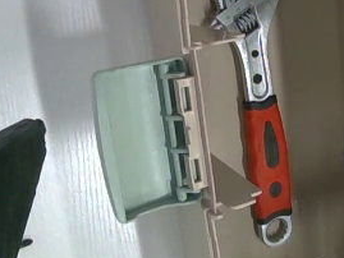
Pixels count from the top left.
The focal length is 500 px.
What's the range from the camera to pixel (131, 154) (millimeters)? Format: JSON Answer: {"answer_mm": 292}
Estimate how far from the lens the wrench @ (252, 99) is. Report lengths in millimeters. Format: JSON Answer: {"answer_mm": 402}
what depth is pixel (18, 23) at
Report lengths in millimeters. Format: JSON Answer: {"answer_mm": 343}
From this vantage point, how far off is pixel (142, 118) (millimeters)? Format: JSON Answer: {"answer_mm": 290}
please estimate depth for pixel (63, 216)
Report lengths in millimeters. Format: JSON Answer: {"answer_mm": 387}
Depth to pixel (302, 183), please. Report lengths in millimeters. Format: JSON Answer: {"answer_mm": 450}
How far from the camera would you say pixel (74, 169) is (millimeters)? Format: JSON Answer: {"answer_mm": 381}
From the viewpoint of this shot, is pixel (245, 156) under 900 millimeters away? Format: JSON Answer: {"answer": true}
